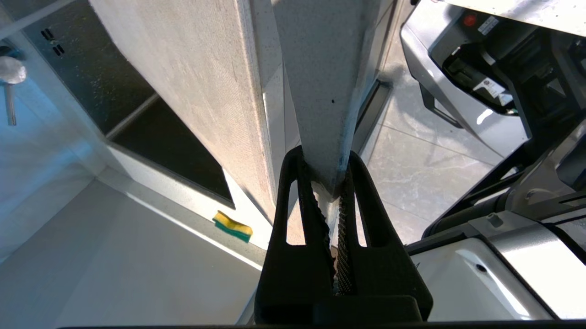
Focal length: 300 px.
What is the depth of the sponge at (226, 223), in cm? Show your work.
Real size ≈ 9.8 cm
Opposite edges: (214, 217), (250, 236)
Size in pixels = sqrt((250 - 214)^2 + (236 - 217)^2) = 41 px
Depth = focal length * real size / size in pixels = 300 * 9.8 / 41 = 71.7 cm
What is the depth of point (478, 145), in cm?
129.2
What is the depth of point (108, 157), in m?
0.849
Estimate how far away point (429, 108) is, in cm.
102.6
